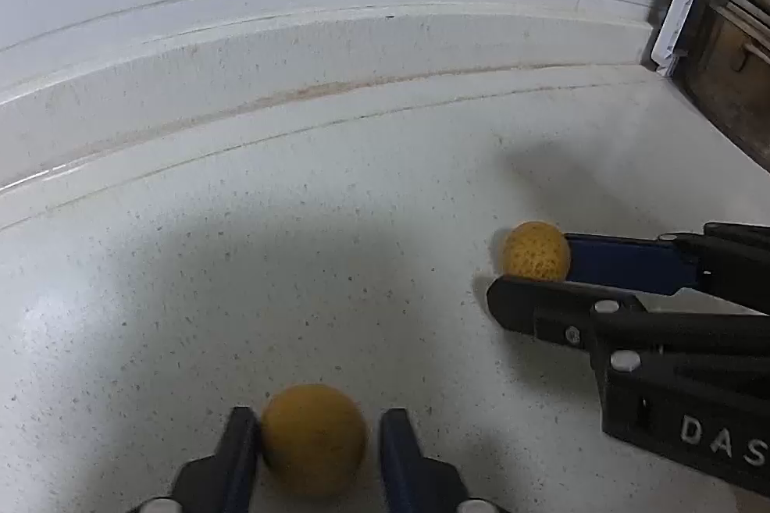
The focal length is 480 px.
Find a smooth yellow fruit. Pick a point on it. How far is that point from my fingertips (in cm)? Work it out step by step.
Where the fingertips would meet: at (317, 424), depth ≈ 13.1 cm
Smooth yellow fruit: at (314, 439), depth ≈ 11.1 cm
Forward = object depth − fingertip depth = 11.1 − 13.1 = -2.0 cm
Right of the fingertips ≈ -0.1 cm
Down from the fingertips ≈ -0.1 cm
Total distance = √(forward² + right² + down²) = √((-2.0)² + (-0.1)² + (-0.1)²) = 2.0 cm
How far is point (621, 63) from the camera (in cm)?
34.5
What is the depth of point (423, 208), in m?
0.20
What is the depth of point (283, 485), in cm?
11.7
